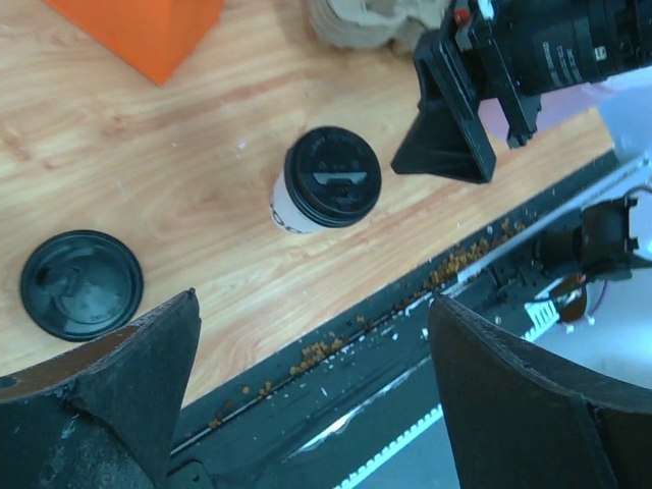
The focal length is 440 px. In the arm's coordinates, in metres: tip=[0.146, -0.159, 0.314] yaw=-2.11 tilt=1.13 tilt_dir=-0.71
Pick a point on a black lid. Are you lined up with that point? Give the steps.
Black lid: at (83, 270)
Spot straight below the gripper: (204, 326)
Offset right in the picture ≈ -0.107 m
Offset up in the picture ≈ 0.043 m
Picture right, in the arm's axes = (cos(yaw), sin(yaw)) = (cos(-2.11), sin(-2.11)) = (-0.513, -0.858)
Picture up, in the arm's axes = (-sin(yaw), cos(yaw)) = (0.858, -0.513)
Move = offset right × picture right + offset up × picture up = -0.107 × (-0.513, -0.858) + 0.043 × (0.858, -0.513) = (0.092, 0.070) m
New position = tip + move = (0.146, -0.159) + (0.092, 0.070) = (0.238, -0.089) m
Distance to move = √(0.092² + 0.070²) = 0.116 m
Lined up (within 0.02 m)? 0.116 ≥ 0.02, so no
